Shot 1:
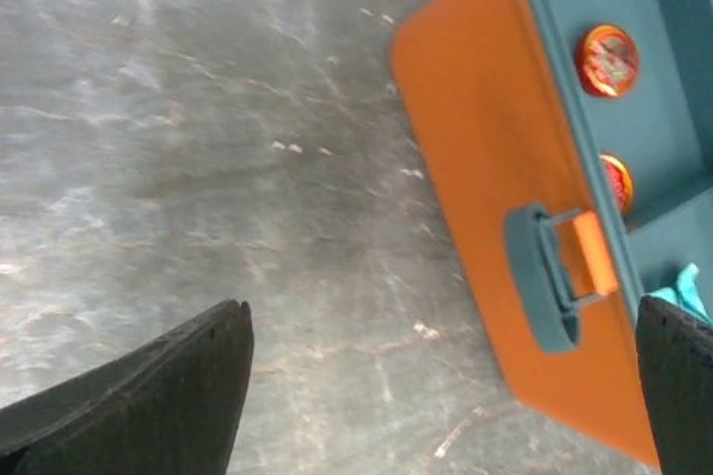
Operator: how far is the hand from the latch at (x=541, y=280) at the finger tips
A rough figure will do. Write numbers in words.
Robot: six centimetres
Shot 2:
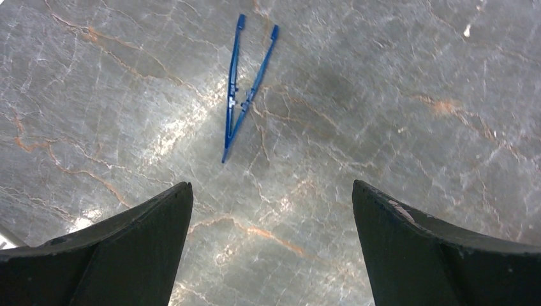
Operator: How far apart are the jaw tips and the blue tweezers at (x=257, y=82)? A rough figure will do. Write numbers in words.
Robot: nine centimetres
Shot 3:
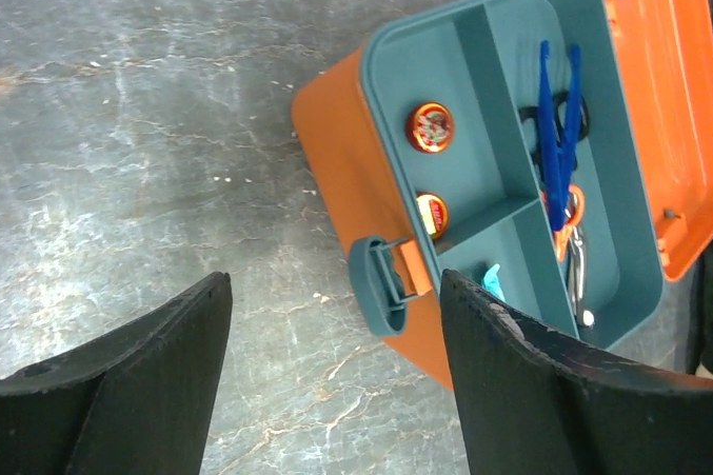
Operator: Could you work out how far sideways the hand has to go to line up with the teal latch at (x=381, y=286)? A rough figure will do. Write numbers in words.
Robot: two centimetres right
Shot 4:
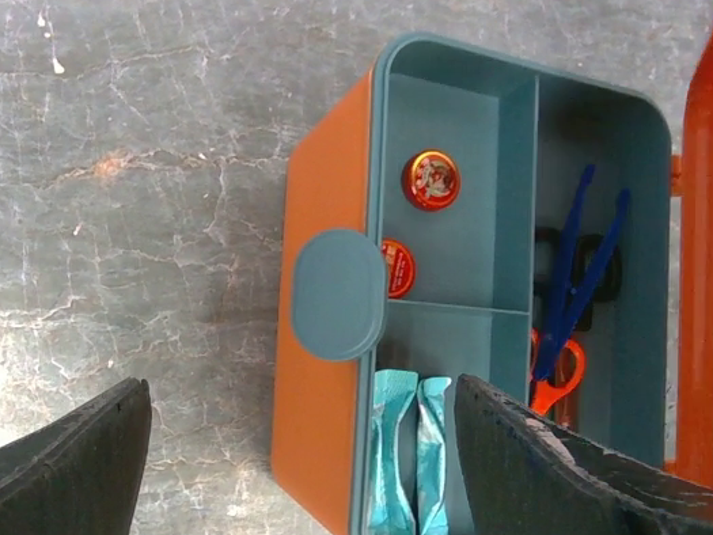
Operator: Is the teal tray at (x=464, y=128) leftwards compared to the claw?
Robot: no
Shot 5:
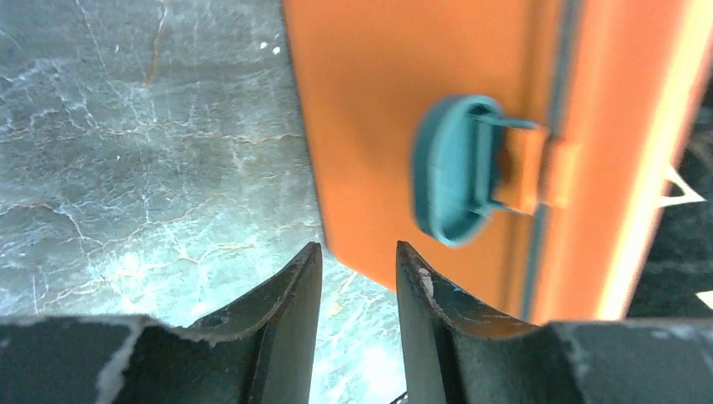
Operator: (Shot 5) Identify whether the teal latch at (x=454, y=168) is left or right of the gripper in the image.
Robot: right
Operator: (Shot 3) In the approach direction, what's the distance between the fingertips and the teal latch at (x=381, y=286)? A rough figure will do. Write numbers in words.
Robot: three centimetres
